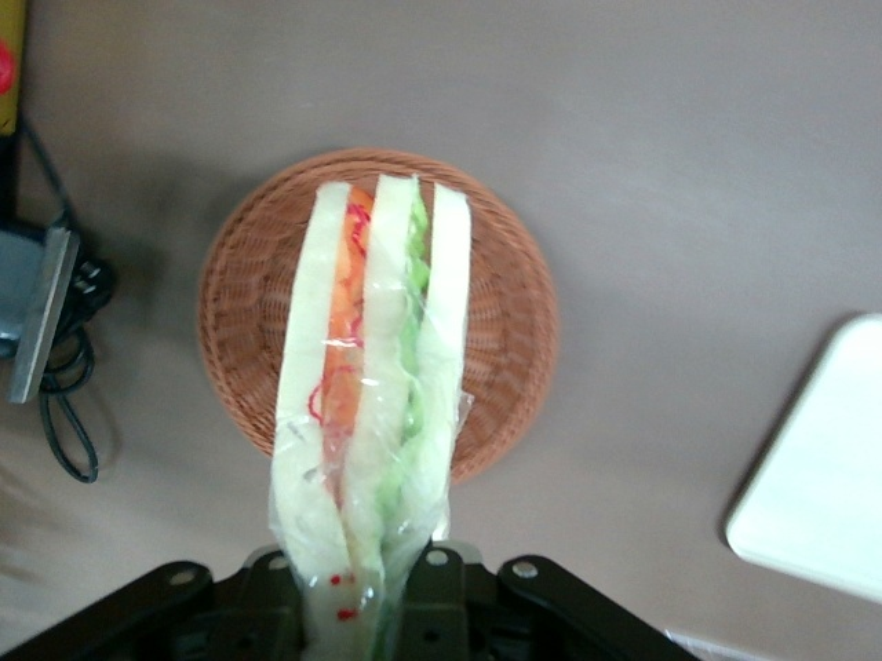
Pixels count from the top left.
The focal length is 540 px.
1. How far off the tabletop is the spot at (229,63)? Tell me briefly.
It's 0.0 centimetres up.
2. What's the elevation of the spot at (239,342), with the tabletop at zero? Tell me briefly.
Its height is 3.2 centimetres.
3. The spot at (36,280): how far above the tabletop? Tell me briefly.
It's 7.0 centimetres up.
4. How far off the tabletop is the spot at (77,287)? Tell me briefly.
Its height is 3.6 centimetres.
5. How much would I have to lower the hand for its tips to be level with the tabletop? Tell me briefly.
The drop is 32.8 centimetres.
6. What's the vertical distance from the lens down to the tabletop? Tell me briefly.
The camera is at 46.9 centimetres.
